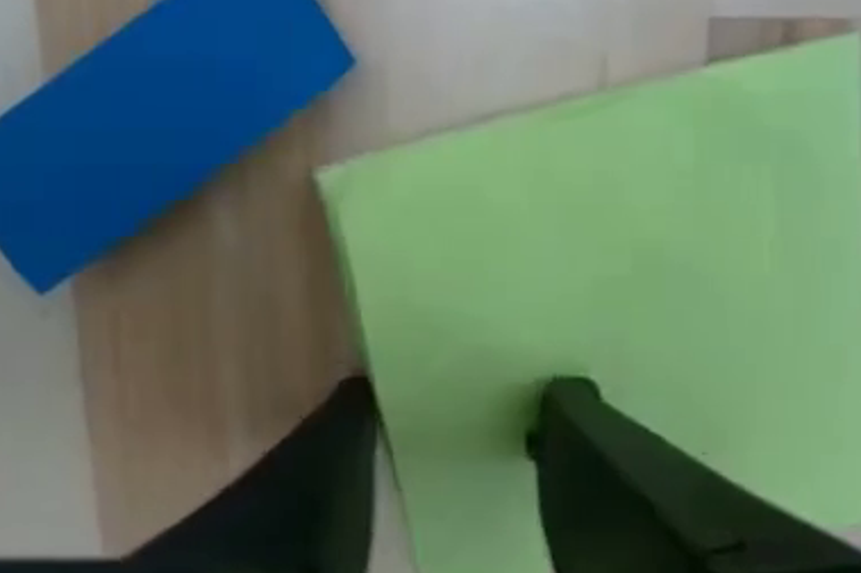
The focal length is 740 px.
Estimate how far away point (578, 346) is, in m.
0.102
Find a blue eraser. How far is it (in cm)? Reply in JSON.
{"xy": [144, 108], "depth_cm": 7.9}
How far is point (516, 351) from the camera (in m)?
0.100
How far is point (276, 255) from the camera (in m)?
0.089
